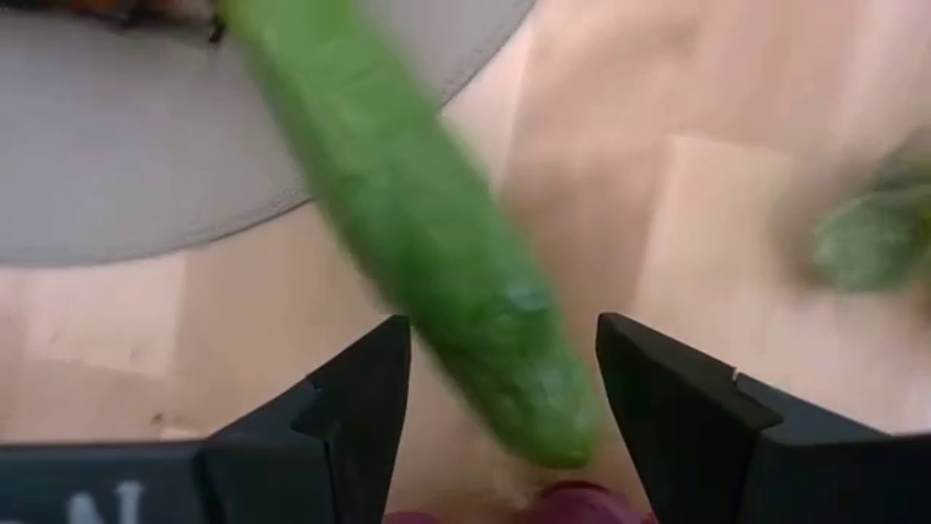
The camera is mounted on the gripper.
Operator: distance from fingertips to the cucumber at (431, 239)? Tell me briefly.
Robot: The distance from the fingertips to the cucumber at (431, 239) is 3.1 cm.
